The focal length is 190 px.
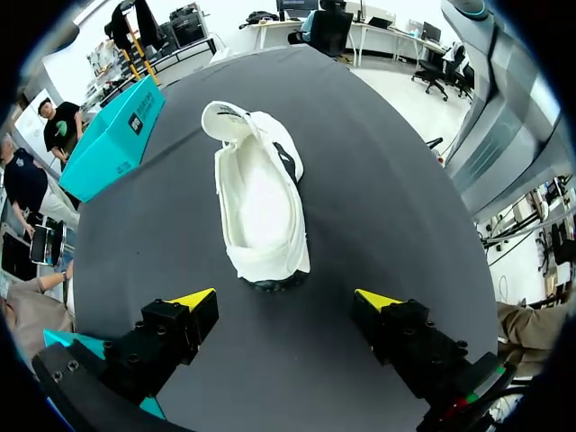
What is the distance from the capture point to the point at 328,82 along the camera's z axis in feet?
1.384

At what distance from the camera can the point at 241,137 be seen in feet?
0.637

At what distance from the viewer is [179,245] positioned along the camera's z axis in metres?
0.265

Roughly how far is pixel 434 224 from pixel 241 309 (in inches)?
12.55

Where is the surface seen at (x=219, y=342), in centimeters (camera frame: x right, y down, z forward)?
(-9.0, 16.3, 20.5)

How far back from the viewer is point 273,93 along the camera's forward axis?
0.411 m

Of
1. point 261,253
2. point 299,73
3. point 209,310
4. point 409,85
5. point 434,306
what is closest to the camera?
point 209,310

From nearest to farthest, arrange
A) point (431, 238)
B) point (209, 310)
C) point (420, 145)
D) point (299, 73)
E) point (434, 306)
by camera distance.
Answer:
point (209, 310)
point (434, 306)
point (431, 238)
point (420, 145)
point (299, 73)

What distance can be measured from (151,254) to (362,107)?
1.738 feet

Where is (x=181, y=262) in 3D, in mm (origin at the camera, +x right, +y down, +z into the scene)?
(-160, 64, 253)

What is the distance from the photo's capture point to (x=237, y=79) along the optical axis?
47.6 cm

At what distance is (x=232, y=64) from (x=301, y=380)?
961 millimetres

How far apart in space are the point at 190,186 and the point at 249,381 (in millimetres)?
326

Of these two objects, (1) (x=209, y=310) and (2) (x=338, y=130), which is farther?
(2) (x=338, y=130)

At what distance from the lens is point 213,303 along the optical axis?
10.4 cm

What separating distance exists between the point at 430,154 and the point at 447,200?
0.364ft

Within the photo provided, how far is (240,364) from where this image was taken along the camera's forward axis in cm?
19.2

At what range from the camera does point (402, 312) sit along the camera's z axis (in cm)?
6.7

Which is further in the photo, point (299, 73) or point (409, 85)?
point (409, 85)

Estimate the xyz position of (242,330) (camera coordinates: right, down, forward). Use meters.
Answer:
(-0.057, 0.142, 0.211)

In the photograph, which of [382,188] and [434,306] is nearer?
[434,306]

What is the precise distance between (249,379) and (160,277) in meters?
0.203

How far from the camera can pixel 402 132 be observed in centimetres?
32.4
